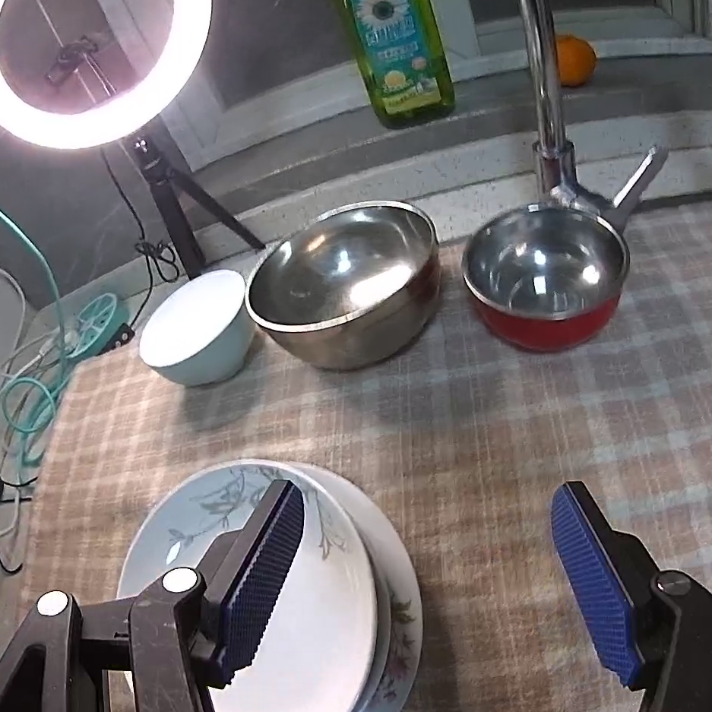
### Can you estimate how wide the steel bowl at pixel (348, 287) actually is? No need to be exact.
0.13 meters

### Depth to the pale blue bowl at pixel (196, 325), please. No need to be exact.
0.35 meters

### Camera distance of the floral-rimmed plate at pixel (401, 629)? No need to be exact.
0.21 meters

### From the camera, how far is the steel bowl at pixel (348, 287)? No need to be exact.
0.37 meters

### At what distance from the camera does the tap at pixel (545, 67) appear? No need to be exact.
0.28 meters

